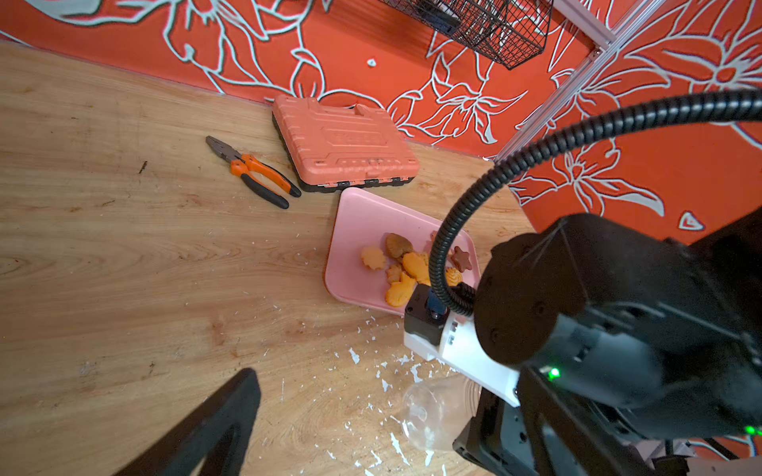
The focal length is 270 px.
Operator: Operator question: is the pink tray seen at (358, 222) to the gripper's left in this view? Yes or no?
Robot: yes
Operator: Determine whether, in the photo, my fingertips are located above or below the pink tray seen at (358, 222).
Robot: below
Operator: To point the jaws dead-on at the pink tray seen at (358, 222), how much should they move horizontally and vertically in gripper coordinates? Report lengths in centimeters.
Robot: 4.9 centimetres left, 11.9 centimetres down
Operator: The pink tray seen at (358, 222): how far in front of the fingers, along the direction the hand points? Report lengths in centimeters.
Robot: 37.6 centimetres
